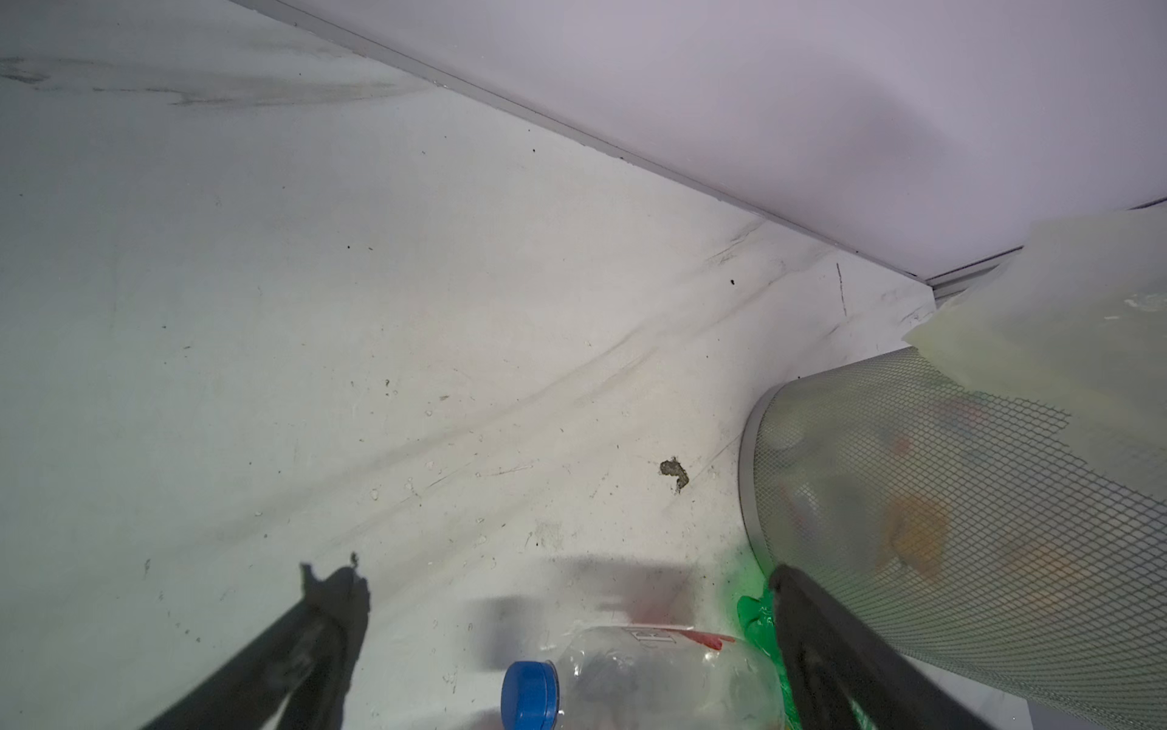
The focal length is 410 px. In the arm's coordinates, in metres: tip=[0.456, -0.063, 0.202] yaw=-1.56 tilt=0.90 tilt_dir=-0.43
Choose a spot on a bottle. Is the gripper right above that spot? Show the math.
Bottle: pixel (593, 690)
Going straight down, the gripper lands at: (436, 539)
Offset right in the picture ~ 0.095 m
Offset up in the picture ~ -0.081 m
Picture right, in the arm's axes = (cos(yaw), sin(yaw)) = (cos(-1.56), sin(-1.56)) = (0.011, -1.000)
Picture up, in the arm's axes = (-sin(yaw), cos(yaw)) = (1.000, 0.011)
Move = offset right * picture right + offset up * picture up = 0.095 * (0.011, -1.000) + (-0.081) * (1.000, 0.011) = (-0.080, -0.096) m
Goal = tip + move = (0.456, -0.063) + (-0.080, -0.096) = (0.376, -0.159) m
Distance to move = sqrt((-0.080)**2 + (-0.096)**2) = 0.125 m
Lined up (within 0.02 m)? 0.125 >= 0.02, so no
